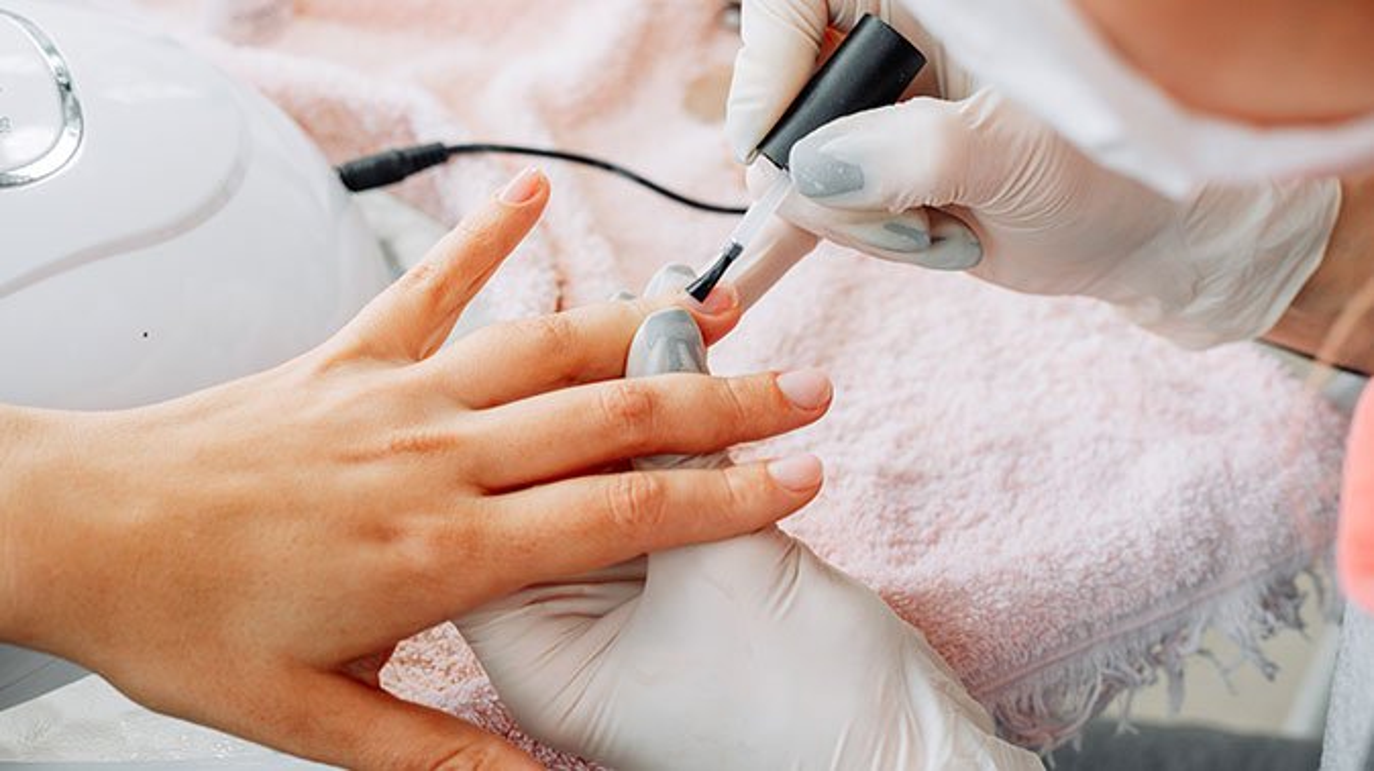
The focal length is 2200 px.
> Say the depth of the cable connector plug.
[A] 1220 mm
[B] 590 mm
B
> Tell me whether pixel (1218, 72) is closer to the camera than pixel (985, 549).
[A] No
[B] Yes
B
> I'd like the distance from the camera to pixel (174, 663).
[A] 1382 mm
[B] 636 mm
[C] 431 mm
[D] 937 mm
C
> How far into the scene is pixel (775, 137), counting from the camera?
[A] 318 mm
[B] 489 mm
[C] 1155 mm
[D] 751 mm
B
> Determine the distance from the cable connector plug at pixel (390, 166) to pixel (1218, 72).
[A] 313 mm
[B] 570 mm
A
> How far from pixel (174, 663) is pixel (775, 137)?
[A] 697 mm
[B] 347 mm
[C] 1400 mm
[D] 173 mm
D
